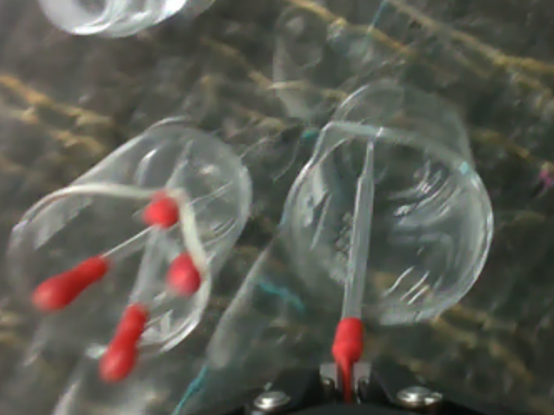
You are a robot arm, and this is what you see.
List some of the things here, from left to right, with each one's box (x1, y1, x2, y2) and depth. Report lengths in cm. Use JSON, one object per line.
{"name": "clear glass beaker", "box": [8, 120, 251, 356], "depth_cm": 40.6}
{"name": "clear glass beaker", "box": [182, 243, 340, 412], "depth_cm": 44.6}
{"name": "clear glass beaker", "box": [283, 82, 492, 325], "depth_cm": 41.1}

